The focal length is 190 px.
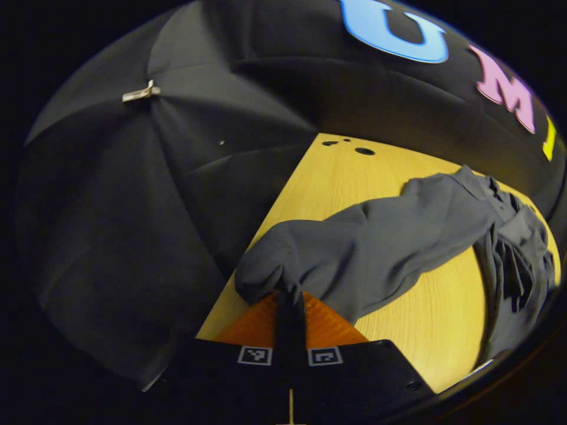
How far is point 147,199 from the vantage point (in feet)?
1.19

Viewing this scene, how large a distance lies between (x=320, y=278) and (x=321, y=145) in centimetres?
41.6

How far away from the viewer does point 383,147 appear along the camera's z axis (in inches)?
18.25

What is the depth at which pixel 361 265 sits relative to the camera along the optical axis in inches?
6.36

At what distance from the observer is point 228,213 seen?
55.1 cm

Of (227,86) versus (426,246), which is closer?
(426,246)

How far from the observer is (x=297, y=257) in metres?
0.17

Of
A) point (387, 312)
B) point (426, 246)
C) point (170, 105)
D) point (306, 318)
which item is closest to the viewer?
point (306, 318)

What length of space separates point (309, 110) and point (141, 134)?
0.45 m

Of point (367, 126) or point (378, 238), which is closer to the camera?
point (378, 238)

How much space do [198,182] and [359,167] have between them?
15.92 inches

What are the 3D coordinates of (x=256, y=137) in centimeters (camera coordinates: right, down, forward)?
(-7.7, -24.0, 49.3)

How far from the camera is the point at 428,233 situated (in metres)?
0.19

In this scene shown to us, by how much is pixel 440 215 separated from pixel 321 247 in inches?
7.72

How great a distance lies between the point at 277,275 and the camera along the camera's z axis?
0.500 feet

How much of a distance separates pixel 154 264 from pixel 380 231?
48.0cm

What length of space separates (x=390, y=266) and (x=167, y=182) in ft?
1.60

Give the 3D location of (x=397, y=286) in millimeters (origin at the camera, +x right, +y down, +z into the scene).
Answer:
(112, 83, 148)

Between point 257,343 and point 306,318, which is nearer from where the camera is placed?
point 257,343

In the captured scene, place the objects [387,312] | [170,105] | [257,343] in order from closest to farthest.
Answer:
1. [257,343]
2. [387,312]
3. [170,105]

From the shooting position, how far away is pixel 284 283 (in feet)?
0.48

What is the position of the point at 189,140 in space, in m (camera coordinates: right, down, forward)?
(-0.240, -0.210, 0.409)

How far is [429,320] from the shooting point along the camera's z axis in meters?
0.11
